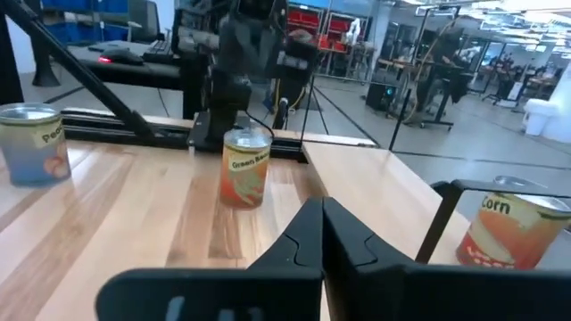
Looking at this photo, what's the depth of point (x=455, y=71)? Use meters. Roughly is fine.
4.07
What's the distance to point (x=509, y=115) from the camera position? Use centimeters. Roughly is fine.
452
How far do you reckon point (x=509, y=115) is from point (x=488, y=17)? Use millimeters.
1530
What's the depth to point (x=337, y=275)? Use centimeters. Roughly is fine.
8
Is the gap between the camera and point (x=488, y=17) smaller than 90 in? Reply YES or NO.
NO.
